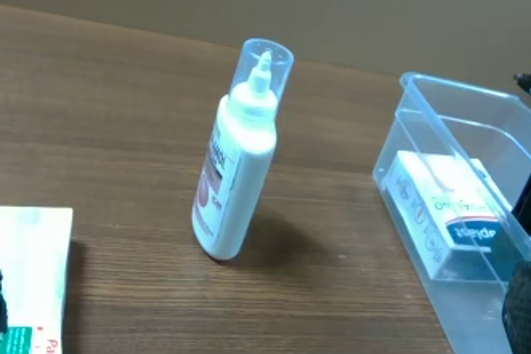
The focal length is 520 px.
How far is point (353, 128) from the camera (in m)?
0.534
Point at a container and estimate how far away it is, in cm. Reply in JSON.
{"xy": [461, 120], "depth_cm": 46.1}
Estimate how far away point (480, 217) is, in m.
0.310
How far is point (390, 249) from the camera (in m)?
0.387
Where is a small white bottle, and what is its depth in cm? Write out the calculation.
Pixel: (244, 136)
Edges: (211, 141), (271, 157)
Size in pixels = √((271 − 211)² + (157 − 141)²) = 62 px
Physical size ≈ 3.7 cm
Depth = focal length × physical size ÷ size in pixels = 520 × 3.7 ÷ 62 = 31.0 cm
